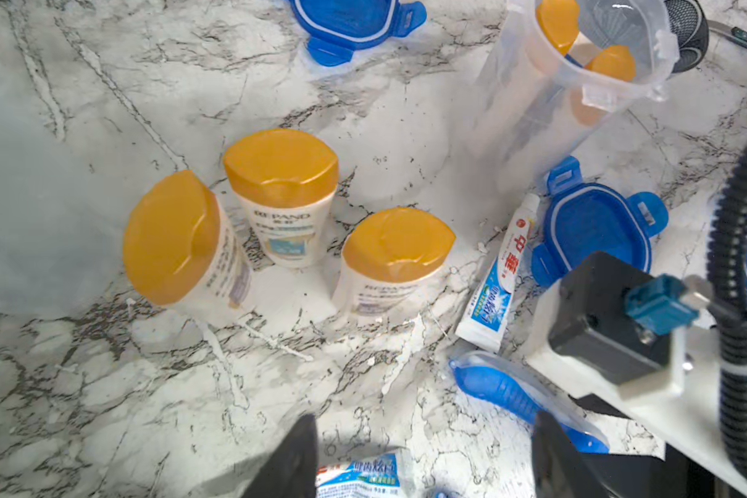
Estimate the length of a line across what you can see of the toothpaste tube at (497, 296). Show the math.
Physical size ≈ 8.9 cm
Edge pixels: (475, 344), (535, 216)
Size in the image = √((535 - 475)² + (344 - 216)²) = 141 px
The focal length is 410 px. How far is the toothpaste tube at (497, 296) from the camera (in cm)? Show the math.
Depth = focal length · physical size / size in the image = 410 · 8.9 / 141 = 25.9 cm
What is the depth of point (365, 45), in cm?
31.0
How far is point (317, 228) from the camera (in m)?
0.189
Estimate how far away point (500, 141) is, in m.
0.251
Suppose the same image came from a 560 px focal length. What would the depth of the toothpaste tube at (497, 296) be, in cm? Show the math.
Depth = focal length · physical size / size in the image = 560 · 8.9 / 141 = 35.3 cm
